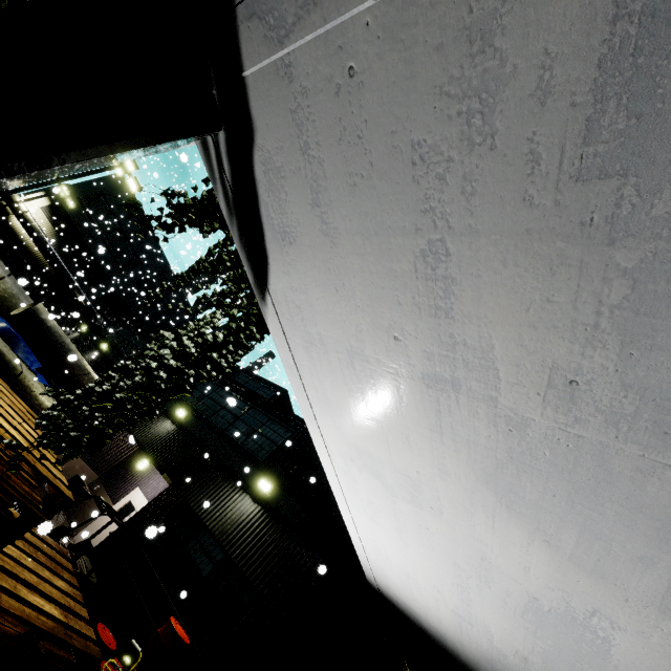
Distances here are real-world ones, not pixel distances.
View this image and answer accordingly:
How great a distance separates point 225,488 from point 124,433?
800cm

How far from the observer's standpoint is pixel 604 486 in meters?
1.86

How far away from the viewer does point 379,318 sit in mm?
2359

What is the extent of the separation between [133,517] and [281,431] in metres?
5.04

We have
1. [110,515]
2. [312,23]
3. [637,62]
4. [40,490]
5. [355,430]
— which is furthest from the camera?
[40,490]

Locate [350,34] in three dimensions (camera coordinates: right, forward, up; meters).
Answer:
(0.07, 1.50, 1.34)

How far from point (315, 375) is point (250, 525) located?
25.0 ft

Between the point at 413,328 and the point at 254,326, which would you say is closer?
the point at 413,328

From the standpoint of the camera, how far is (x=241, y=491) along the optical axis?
10.1 metres

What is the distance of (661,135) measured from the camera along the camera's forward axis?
104 centimetres

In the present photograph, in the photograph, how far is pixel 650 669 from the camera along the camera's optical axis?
2.40 meters

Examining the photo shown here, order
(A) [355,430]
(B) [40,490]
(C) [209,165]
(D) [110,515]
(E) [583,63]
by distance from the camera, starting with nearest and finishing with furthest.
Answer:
(E) [583,63] < (C) [209,165] < (A) [355,430] < (D) [110,515] < (B) [40,490]

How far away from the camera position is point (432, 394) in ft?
7.91

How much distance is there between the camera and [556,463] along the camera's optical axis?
199 cm

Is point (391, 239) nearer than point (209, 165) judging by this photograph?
Yes

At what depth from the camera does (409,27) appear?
134 centimetres

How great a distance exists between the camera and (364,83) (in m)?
1.57

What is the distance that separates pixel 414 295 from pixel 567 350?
827 millimetres

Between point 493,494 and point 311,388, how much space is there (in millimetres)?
1960

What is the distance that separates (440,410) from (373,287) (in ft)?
3.36

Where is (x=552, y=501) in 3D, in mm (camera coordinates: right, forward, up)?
(1405, 2178, -1079)

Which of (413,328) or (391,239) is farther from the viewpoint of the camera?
(413,328)

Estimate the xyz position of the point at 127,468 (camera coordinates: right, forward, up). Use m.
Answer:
(-9.28, 14.95, -5.91)
